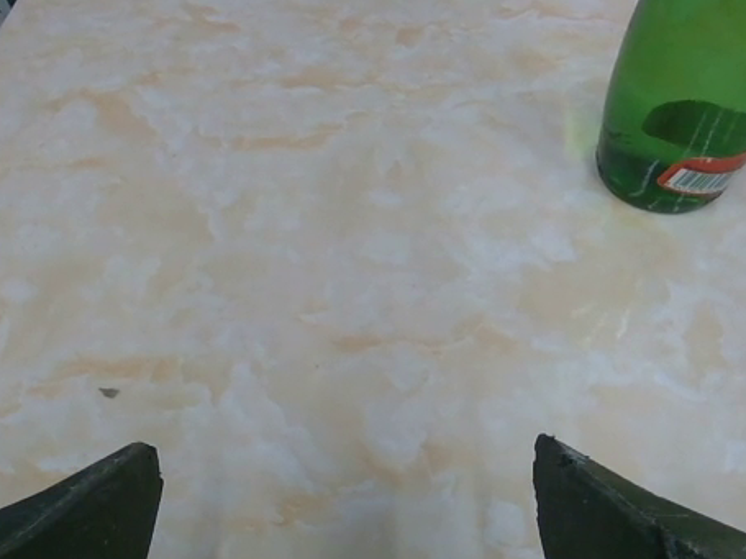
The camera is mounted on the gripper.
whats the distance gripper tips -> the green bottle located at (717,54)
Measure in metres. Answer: 0.201
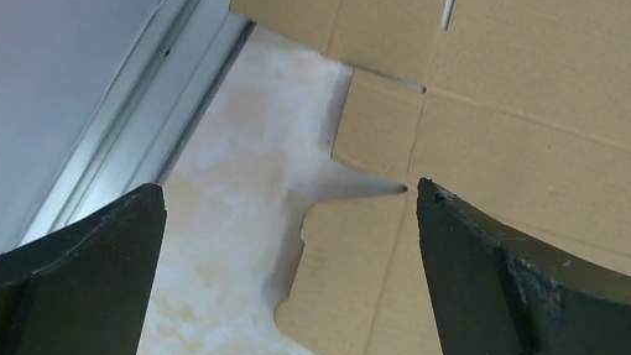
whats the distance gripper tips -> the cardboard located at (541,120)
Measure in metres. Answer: 0.154
